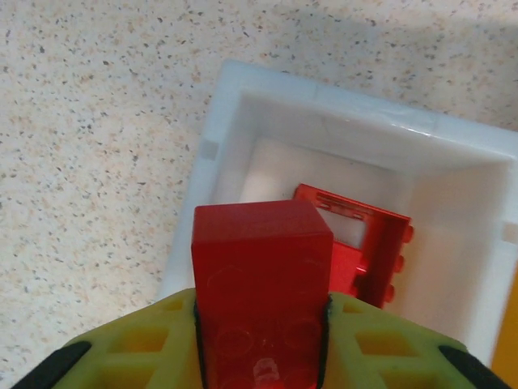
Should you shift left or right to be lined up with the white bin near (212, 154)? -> left
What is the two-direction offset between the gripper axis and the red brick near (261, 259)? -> 0.1 cm to the left, 2.8 cm up
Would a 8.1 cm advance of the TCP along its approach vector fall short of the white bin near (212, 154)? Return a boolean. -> false
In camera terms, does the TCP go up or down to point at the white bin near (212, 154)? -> up
